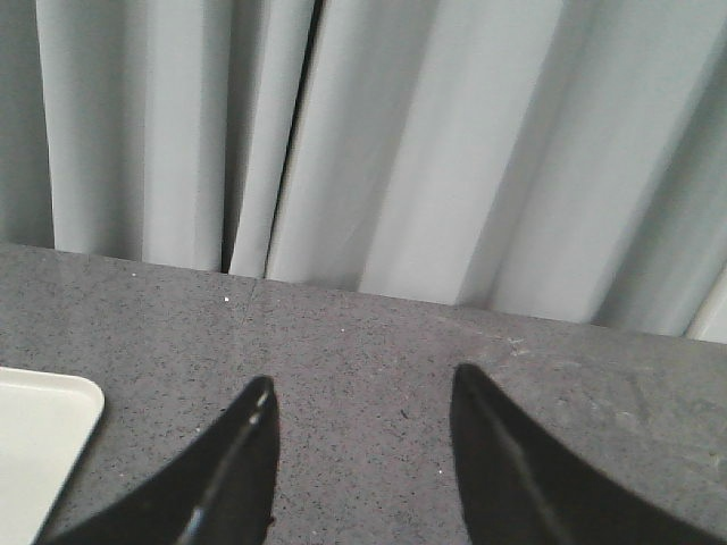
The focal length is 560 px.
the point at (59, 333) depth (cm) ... 53
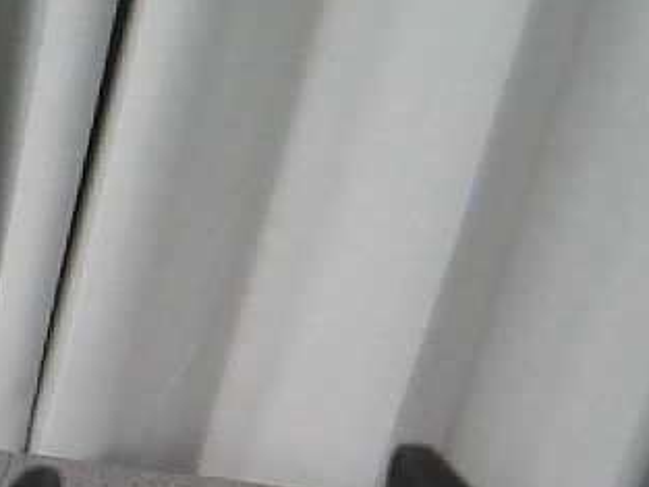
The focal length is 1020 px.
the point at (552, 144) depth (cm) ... 66
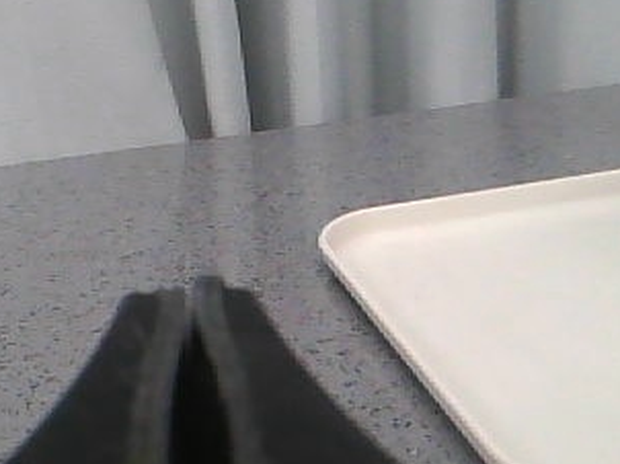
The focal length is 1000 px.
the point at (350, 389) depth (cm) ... 35
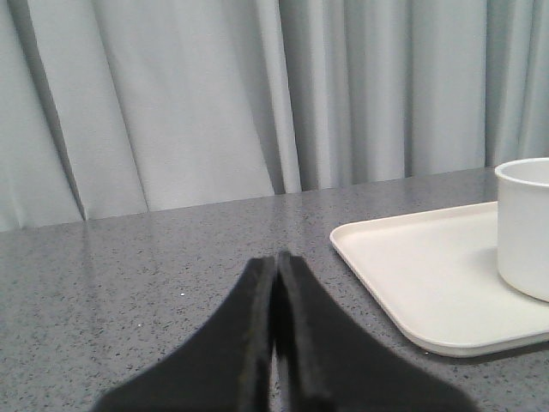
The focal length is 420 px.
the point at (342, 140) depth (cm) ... 68
